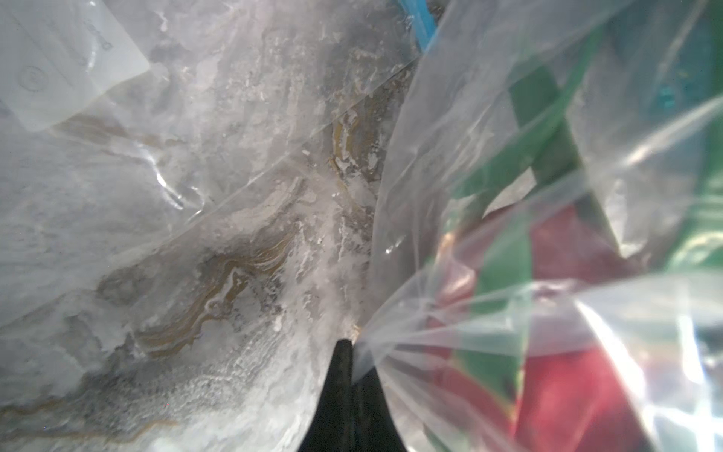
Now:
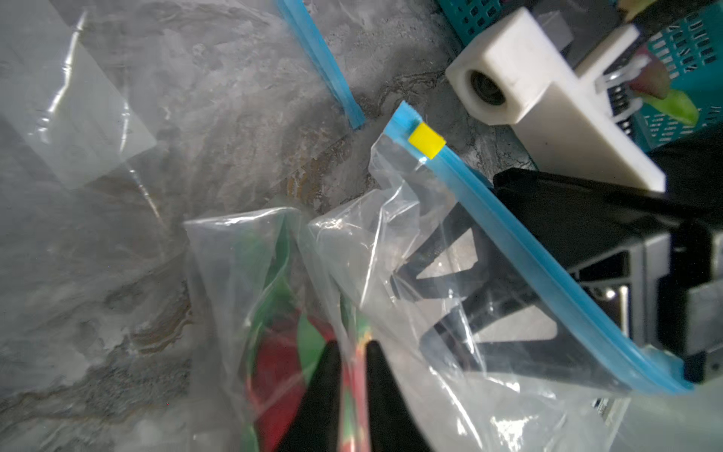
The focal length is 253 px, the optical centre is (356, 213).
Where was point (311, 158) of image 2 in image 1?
[366, 95]
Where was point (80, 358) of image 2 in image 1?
[72, 363]
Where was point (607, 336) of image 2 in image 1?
out of view
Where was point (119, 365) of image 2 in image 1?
[123, 371]
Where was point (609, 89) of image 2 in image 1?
moved
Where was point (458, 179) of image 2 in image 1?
moved
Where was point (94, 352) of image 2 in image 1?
[89, 355]
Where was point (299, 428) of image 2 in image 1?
on the gripper
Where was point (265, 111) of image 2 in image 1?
[301, 22]
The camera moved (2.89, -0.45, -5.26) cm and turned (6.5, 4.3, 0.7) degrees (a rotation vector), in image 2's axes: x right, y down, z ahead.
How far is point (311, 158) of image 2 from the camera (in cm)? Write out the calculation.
In image 1: (366, 95)
Lens distortion: small, but non-square pixels can throw off triangulation
Estimated depth ≈ 19.9 cm
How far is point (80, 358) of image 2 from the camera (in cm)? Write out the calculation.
In image 1: (72, 363)
Lens distortion: small, but non-square pixels can throw off triangulation
Estimated depth ≈ 14.3 cm
